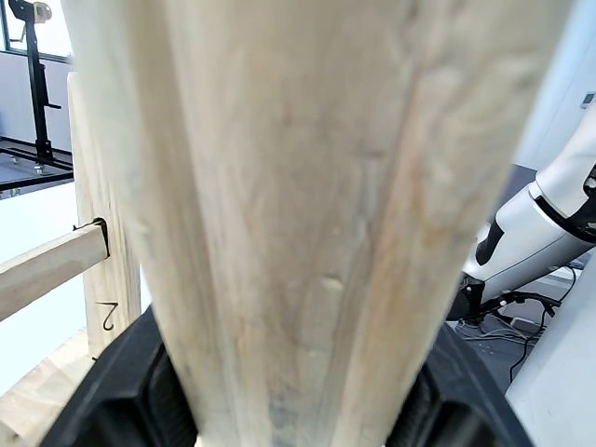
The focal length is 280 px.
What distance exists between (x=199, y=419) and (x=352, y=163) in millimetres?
66

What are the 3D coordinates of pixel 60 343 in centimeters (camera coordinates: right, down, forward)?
(-22.9, 9.6, 27.3)

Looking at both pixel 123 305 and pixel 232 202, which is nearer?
pixel 232 202

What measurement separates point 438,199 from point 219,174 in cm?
3.2

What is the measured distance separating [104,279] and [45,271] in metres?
0.035

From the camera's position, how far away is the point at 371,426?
0.062m

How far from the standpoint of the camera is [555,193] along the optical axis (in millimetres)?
238

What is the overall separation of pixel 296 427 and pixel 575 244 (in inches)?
11.95

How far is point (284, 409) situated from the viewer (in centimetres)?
6.2

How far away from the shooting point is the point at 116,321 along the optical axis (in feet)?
0.676

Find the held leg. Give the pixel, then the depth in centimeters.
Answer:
(299, 233), 4.4 centimeters

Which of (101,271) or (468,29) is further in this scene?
(101,271)

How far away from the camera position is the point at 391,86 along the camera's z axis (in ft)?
0.118

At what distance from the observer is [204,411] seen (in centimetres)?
6.5

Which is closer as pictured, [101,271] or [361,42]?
[361,42]

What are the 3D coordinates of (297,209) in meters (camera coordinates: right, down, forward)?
(0.000, -0.005, 0.043)

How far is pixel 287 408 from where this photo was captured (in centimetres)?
6.2

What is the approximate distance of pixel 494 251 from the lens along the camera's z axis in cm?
28.7
